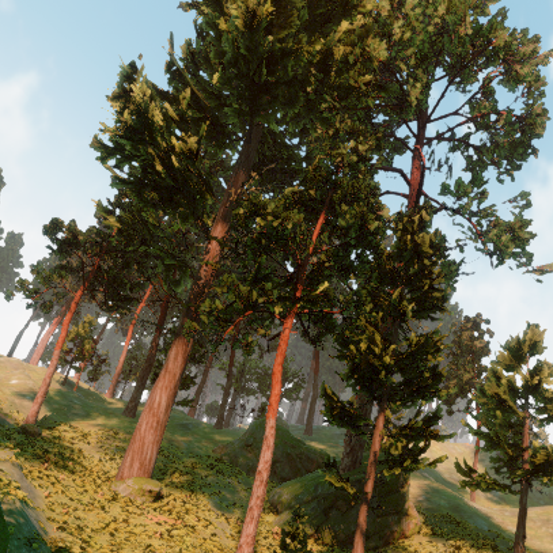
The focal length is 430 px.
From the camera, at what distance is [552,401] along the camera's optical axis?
98.0ft

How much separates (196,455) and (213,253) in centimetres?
1778

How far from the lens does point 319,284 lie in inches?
1072

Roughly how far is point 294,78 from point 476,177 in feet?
54.2

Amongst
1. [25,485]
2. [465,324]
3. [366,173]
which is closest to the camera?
[25,485]

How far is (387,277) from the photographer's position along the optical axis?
2874 cm

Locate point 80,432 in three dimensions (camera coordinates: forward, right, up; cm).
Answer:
(3303, -1518, -1231)

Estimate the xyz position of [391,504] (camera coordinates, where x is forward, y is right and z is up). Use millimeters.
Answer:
(27304, 7872, -15579)

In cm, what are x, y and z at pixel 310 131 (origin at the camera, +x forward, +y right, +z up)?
(4197, 321, 1283)

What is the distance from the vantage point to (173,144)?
2650 centimetres

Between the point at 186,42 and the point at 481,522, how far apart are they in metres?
47.1

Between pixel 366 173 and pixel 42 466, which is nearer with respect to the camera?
pixel 42 466

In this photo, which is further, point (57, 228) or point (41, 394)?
point (57, 228)

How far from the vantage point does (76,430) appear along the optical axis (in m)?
33.8

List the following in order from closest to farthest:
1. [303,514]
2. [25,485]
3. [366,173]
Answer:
[25,485] < [303,514] < [366,173]

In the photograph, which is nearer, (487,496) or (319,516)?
(319,516)

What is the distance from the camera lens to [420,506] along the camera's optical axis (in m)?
33.6

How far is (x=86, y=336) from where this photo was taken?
171 ft

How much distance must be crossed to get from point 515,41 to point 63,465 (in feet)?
137

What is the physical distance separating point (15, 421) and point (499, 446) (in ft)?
114

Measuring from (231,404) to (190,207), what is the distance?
4443 cm

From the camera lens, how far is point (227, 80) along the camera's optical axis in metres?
33.5

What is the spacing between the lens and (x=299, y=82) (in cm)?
3364
